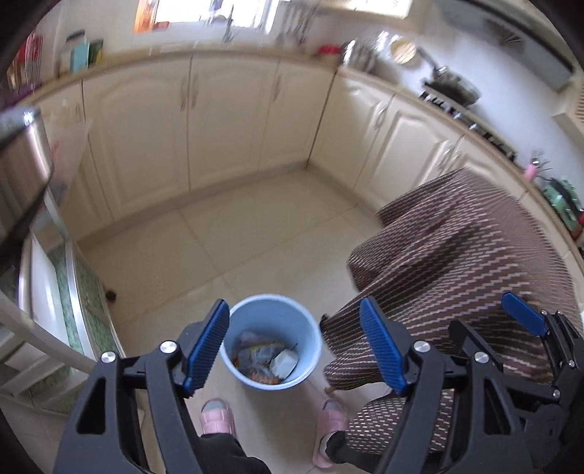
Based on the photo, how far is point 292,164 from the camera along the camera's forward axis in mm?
1448

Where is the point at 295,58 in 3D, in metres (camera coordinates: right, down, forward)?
(0.009, -0.912, 0.832)

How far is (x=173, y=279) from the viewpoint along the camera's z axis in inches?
31.44

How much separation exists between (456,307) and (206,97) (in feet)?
3.345

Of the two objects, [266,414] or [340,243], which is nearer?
[266,414]

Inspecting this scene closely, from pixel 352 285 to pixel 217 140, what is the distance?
0.914 metres

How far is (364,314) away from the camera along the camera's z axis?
110 mm

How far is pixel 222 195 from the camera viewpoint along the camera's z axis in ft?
3.875

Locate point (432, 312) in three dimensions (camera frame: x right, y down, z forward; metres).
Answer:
(0.186, 0.093, 0.251)

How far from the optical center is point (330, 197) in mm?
1390

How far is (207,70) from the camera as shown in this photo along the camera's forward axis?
636mm

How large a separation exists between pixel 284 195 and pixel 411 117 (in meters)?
0.841

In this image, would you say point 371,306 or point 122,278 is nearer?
point 371,306

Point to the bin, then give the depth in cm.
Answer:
(271,341), 66.2 cm

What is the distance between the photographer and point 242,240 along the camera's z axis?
3.313 feet

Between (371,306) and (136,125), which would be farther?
(136,125)

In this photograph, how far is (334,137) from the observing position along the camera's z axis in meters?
1.282

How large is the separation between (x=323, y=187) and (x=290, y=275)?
0.759m
